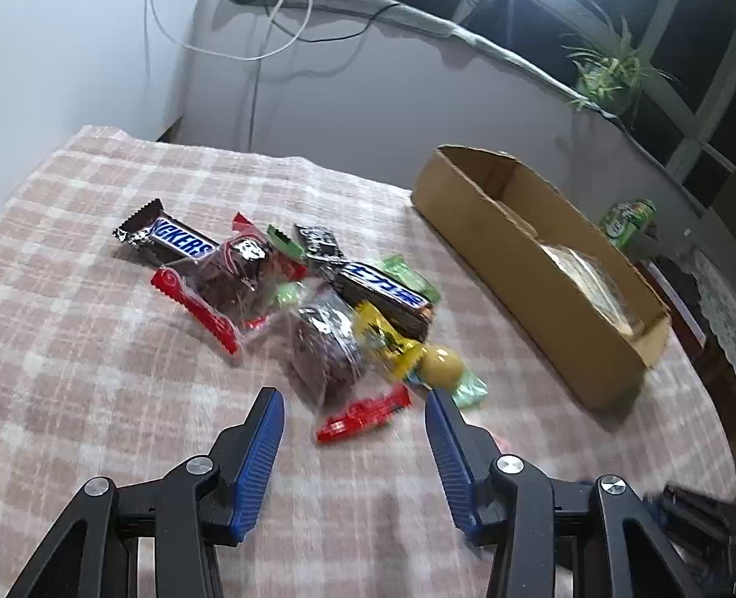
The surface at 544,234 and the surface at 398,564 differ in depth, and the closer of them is the surface at 398,564.
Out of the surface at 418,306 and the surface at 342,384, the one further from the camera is the surface at 418,306.
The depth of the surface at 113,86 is 0.30 m.
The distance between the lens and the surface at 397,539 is 0.13 m.
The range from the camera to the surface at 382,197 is 0.33 m.
